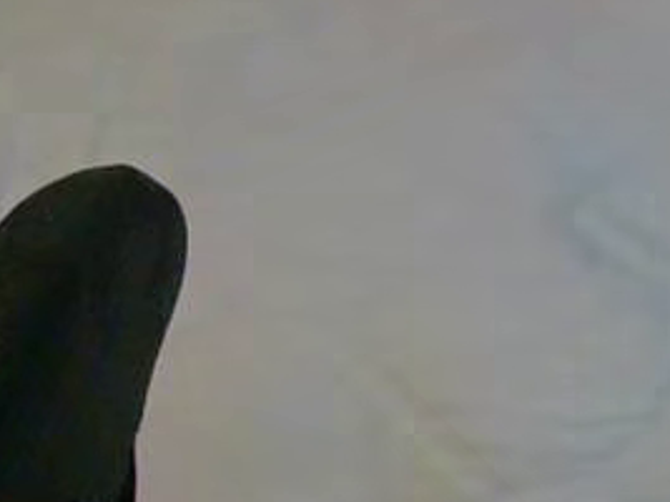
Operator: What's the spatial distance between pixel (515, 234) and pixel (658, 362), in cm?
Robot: 8.8 cm
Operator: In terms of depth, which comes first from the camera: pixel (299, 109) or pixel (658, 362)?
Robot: pixel (658, 362)
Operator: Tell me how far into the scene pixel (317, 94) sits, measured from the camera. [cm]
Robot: 54.0 cm
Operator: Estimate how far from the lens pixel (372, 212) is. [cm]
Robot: 46.1 cm
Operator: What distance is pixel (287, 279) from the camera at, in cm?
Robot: 43.5 cm
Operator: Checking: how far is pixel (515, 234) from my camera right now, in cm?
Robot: 43.8 cm
